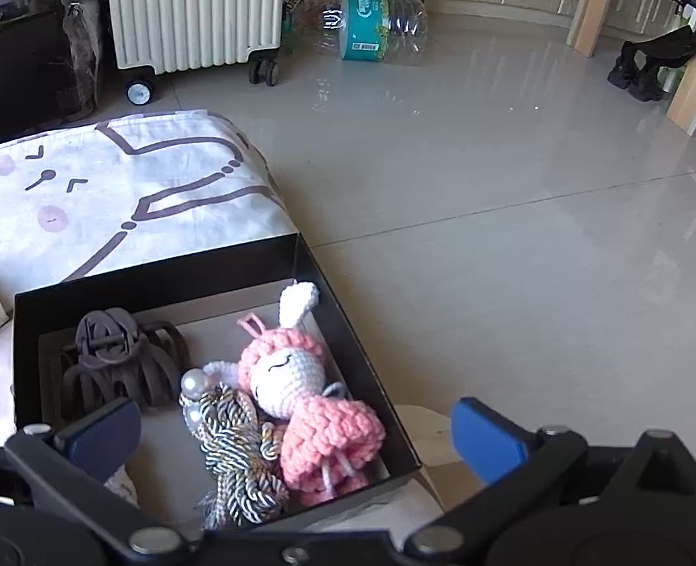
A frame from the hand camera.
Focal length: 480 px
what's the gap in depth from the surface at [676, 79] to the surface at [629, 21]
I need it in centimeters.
46.5 centimetres
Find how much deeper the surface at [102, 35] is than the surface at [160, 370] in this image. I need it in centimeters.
50.1 centimetres
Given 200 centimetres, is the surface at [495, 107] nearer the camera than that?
yep
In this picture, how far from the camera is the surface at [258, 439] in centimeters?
26.3 centimetres
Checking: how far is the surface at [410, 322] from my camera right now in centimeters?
60.4 centimetres
